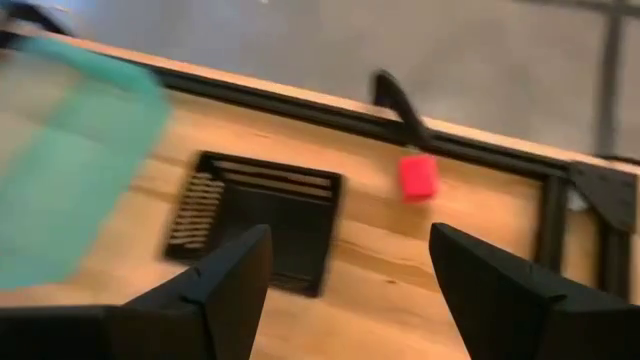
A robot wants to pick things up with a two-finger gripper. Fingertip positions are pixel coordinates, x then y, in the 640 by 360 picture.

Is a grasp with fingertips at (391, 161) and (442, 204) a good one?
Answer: Yes

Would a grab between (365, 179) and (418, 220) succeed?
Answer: No

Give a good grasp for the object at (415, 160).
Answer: [[390, 184], [441, 180]]

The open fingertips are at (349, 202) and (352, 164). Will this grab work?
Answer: No

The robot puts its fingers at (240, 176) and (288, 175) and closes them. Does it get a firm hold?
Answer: No

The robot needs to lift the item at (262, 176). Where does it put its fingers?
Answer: [[252, 197], [276, 155]]

